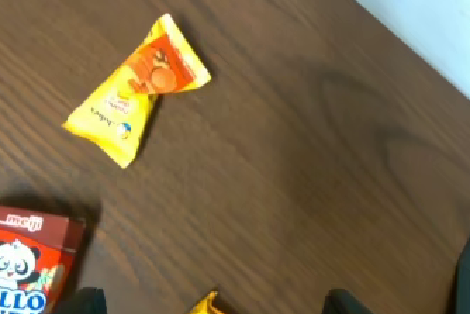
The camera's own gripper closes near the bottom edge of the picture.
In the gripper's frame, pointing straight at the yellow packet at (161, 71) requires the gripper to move down.
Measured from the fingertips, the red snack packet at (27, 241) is 25.5 cm away.
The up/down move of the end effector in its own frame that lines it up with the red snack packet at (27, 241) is 12.3 cm down.
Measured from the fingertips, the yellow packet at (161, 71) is 30.0 cm away.
